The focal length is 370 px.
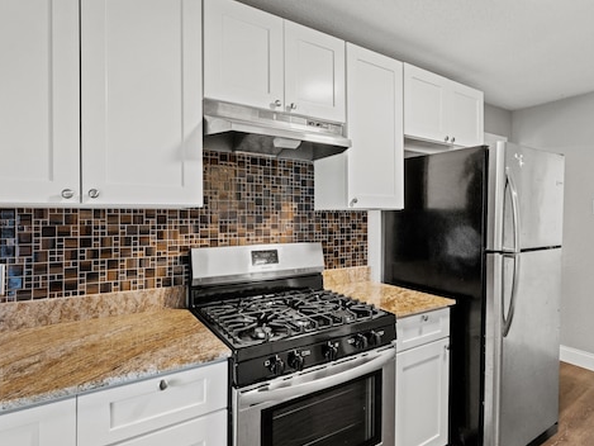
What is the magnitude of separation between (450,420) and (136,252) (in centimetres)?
201

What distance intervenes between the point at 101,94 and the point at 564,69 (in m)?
3.06

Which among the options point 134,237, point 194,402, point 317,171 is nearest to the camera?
point 194,402

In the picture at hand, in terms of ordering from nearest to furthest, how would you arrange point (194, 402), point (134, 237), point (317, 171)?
point (194, 402), point (134, 237), point (317, 171)

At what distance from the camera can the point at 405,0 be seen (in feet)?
6.05

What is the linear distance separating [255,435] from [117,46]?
1527 millimetres

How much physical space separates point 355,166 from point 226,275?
0.92m

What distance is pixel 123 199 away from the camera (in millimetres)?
1459

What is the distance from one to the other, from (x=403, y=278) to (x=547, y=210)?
0.97m

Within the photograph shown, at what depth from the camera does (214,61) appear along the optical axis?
1.64m

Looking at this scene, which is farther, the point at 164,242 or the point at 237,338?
the point at 164,242

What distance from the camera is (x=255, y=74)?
68.4 inches

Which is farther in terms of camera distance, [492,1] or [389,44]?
[389,44]

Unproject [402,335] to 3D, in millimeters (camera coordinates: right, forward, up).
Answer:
(526, 1843, -558)

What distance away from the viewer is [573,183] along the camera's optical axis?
3.35m

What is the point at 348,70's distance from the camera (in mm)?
2029

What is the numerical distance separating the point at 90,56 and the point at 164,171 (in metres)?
0.48

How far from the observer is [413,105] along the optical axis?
233 cm

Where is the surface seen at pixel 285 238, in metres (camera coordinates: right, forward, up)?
(-0.07, 2.25, -0.09)

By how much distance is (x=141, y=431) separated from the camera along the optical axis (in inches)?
47.6

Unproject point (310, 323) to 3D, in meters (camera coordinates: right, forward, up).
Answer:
(0.06, 1.57, -0.42)

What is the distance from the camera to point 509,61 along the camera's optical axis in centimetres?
254
